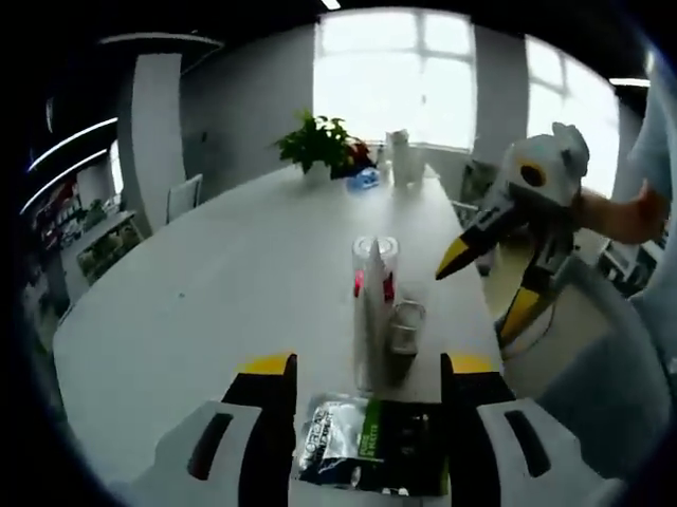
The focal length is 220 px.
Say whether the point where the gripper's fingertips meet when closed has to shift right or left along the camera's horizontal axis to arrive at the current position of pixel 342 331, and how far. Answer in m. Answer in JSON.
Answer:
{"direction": "left", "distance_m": 0.024}

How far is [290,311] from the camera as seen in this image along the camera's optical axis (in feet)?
1.117

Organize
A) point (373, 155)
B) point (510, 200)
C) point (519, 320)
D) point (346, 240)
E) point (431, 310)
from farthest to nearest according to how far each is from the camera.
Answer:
1. point (373, 155)
2. point (346, 240)
3. point (431, 310)
4. point (510, 200)
5. point (519, 320)

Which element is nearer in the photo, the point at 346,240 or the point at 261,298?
the point at 261,298

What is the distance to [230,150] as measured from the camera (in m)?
2.179

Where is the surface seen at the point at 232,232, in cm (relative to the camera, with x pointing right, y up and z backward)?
(-38.9, 8.3, -59.7)

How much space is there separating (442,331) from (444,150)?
7.210 feet

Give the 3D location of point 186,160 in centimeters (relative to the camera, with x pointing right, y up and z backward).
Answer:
(-243.5, 140.2, -219.4)

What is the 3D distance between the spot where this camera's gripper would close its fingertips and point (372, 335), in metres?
0.021

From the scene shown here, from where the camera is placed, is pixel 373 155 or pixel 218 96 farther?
pixel 218 96

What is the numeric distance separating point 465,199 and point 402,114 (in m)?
1.084

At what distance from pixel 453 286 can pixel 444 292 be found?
0.086 ft

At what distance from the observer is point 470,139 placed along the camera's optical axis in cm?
190.5

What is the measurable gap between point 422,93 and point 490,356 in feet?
7.863

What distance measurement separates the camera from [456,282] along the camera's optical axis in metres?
0.397

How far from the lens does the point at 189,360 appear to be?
0.237 metres

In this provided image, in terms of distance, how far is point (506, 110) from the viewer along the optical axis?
156.2 centimetres

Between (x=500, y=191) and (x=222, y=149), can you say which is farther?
(x=222, y=149)

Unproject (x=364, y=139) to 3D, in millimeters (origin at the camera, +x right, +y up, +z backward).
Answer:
(40, 1255, -2106)

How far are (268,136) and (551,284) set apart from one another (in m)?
2.714

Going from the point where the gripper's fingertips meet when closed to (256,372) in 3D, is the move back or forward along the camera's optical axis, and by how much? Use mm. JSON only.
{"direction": "back", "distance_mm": 44}

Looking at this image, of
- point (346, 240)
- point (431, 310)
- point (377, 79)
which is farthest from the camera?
point (377, 79)

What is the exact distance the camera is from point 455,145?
1.997 meters

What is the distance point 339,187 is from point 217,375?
0.899 metres

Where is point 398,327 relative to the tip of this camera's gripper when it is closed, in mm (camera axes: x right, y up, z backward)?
(33, -4, -49)

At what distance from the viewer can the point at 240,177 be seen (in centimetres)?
237.9

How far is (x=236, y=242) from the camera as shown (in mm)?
542
